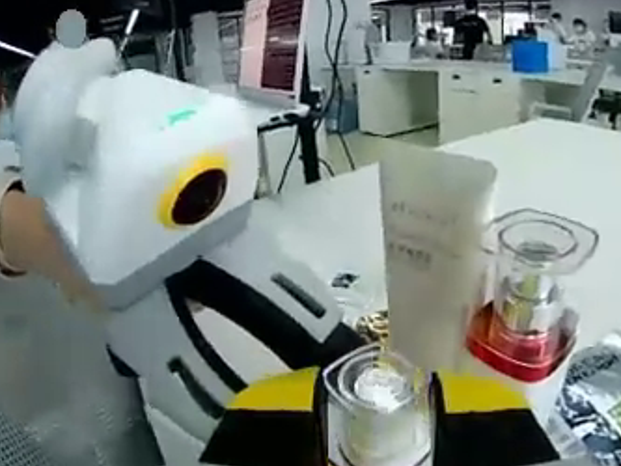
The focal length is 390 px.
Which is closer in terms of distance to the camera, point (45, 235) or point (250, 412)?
point (250, 412)

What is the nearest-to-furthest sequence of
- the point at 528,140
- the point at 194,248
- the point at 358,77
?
the point at 194,248 → the point at 528,140 → the point at 358,77

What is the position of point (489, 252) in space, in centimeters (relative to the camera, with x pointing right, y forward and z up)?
(6.2, 12.7, -0.8)

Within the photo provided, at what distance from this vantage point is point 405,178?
15.4 centimetres

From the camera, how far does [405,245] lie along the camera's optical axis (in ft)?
0.532

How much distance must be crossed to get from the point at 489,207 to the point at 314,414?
0.090 m

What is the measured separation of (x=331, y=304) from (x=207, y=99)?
98 millimetres

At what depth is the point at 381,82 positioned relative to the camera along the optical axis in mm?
3464

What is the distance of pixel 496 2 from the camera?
4310 millimetres

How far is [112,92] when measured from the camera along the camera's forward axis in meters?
0.108

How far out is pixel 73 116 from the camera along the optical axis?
10.1 cm

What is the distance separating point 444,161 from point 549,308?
0.214 feet

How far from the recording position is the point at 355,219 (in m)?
0.538

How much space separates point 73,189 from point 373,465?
0.131 metres

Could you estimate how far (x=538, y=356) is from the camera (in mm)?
114

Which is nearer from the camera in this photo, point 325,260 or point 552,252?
point 552,252

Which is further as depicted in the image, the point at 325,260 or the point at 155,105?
the point at 325,260

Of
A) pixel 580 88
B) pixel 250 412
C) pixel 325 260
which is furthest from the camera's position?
pixel 580 88

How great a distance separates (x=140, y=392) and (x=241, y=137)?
0.899 feet

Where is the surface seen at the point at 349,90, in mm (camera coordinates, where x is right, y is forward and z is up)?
(380, 3901, 1485)

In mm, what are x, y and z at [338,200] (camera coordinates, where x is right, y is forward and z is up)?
(43, 605, 50)

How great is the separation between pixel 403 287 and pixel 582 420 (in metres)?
0.170

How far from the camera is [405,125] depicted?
368.6 centimetres
